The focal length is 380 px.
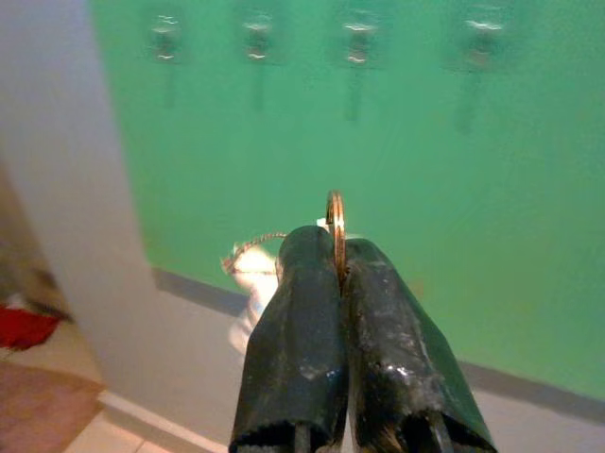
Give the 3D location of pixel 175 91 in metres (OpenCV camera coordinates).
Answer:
(-0.137, -0.138, 0.409)

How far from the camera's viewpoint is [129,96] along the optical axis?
43.4 cm

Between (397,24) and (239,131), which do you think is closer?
(397,24)

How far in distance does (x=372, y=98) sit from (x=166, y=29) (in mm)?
218

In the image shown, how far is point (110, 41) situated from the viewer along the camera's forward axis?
16.13 inches

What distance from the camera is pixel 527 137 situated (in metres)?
0.309

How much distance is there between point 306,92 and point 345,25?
0.067 m

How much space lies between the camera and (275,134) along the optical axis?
1.279ft

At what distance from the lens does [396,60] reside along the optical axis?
315mm

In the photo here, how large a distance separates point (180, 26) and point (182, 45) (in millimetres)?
17

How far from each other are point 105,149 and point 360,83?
0.343m

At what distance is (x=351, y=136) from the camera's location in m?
0.361

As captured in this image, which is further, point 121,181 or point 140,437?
point 140,437

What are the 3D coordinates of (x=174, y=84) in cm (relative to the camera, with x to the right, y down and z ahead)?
(-13.7, -14.4, 40.6)

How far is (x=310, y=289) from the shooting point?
68 mm

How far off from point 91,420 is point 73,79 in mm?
825

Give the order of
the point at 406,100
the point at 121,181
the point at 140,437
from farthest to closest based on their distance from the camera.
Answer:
1. the point at 140,437
2. the point at 121,181
3. the point at 406,100

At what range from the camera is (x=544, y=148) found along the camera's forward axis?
31.0cm

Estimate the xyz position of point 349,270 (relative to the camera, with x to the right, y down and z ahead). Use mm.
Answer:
(10, 10, 79)

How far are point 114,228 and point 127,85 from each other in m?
0.223

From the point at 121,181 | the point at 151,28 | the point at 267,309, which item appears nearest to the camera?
the point at 267,309

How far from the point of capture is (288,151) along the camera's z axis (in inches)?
15.44

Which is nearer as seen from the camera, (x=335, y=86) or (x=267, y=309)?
(x=267, y=309)
